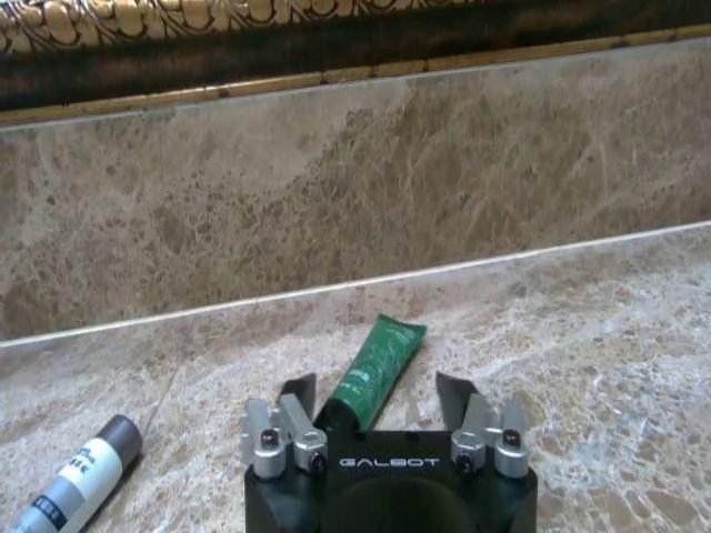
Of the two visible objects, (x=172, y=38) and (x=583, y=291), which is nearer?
(x=172, y=38)

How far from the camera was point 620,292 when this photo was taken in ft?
0.91

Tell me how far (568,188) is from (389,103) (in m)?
0.17

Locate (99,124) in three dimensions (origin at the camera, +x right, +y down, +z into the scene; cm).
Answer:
(-17.9, -7.7, 24.6)

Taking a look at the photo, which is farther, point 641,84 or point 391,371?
point 641,84

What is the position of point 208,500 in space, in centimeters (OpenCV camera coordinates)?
(-7.8, 8.7, 18.4)

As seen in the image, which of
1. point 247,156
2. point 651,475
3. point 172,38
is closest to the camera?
point 651,475

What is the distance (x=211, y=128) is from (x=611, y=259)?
0.34 metres

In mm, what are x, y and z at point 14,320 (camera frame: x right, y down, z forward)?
(-272, 27, 284)

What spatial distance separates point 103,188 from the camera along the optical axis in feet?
0.85

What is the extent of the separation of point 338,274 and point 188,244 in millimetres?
120

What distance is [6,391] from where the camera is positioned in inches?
9.88

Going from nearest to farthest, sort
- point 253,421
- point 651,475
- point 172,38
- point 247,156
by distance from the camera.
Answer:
1. point 253,421
2. point 651,475
3. point 172,38
4. point 247,156

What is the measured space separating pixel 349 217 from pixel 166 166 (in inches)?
5.44

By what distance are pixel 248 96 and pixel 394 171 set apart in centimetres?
11.6

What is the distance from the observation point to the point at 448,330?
0.26 meters

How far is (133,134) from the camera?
25.1 cm

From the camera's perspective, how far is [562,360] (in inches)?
9.21

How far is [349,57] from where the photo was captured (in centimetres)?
25.2

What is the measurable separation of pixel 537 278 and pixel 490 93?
0.391ft

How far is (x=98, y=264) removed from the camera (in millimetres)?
278

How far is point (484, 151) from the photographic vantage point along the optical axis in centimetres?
28.9

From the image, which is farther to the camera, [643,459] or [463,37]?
[463,37]
